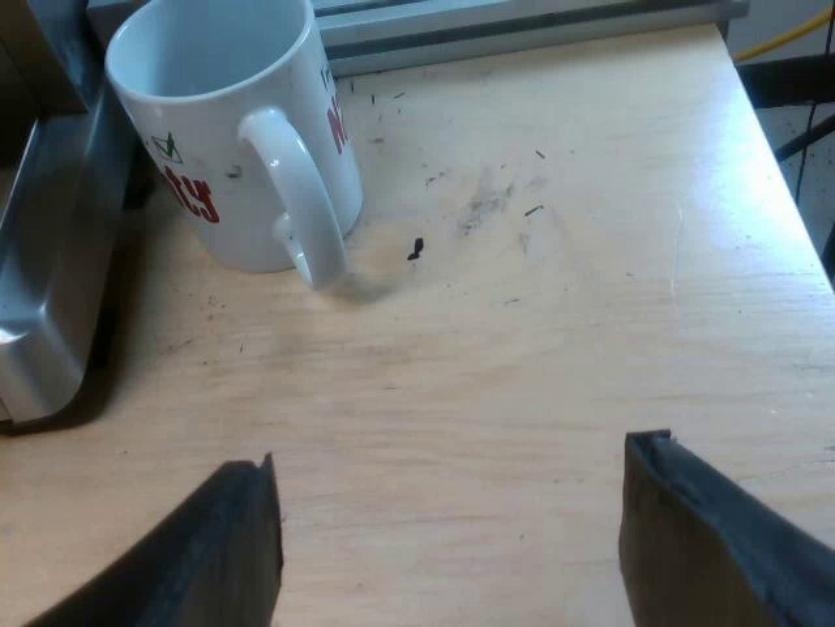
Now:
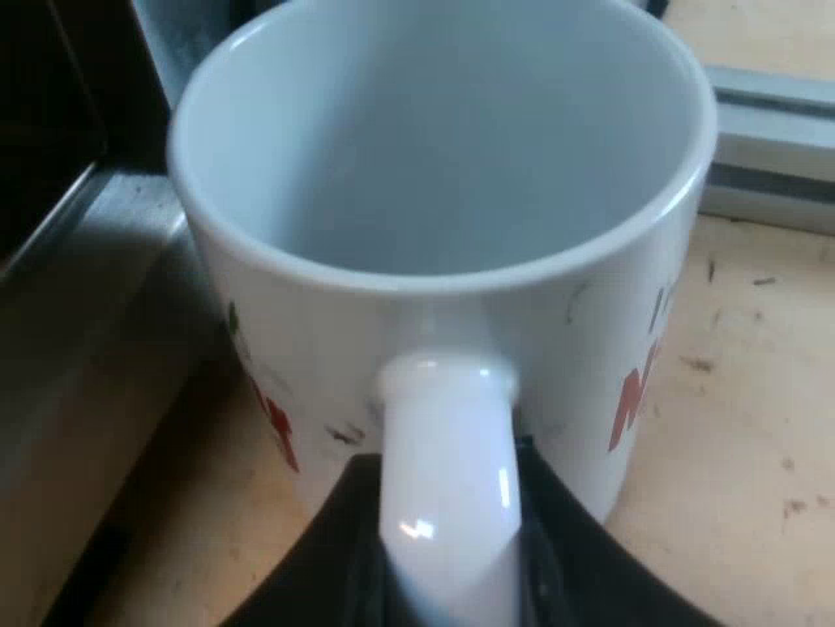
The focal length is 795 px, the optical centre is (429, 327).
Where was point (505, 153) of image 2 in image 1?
[236, 51]
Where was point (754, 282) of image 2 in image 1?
[394, 97]
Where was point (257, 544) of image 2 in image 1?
[188, 281]
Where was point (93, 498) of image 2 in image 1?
[101, 265]
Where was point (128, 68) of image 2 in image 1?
[46, 63]
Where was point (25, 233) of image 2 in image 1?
[19, 158]
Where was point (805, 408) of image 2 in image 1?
[427, 141]
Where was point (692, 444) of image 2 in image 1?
[380, 173]
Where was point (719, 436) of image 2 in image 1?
[392, 165]
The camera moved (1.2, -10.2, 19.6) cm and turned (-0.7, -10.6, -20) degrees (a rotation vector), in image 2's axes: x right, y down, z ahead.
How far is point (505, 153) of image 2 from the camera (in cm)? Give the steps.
Same point in image 1: (236, 51)
Lens distortion: small
Without the rotation = (236, 51) rotated by (0.7, 10.6, 20) degrees = (489, 21)
Shift in y = 21 - 153 = -132 px
Pixels from centre = 21 - 327 = -306 px
Depth = (focal length * move down - pixels from centre * move ahead) / shift = (795 * (-10.2) - (-306) * 19.6) / (-132) = (-8109 - (-5997.6)) / (-132) = -2111.4 / (-132) = 16.0 cm
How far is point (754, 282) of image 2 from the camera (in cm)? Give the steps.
Same point in image 1: (394, 97)
Lens distortion: small
Without the rotation = (394, 97) rotated by (0.7, 10.6, 20) degrees = (624, 110)
Shift in y = 110 - 282 = -172 px
Pixels from centre = 110 - 327 = -217 px
Depth = (focal length * move down - pixels from centre * move ahead) / shift = (795 * (-10.2) - (-217) * 19.6) / (-172) = (-8109 - (-4253.2)) / (-172) = -3855.8 / (-172) = 22.4 cm
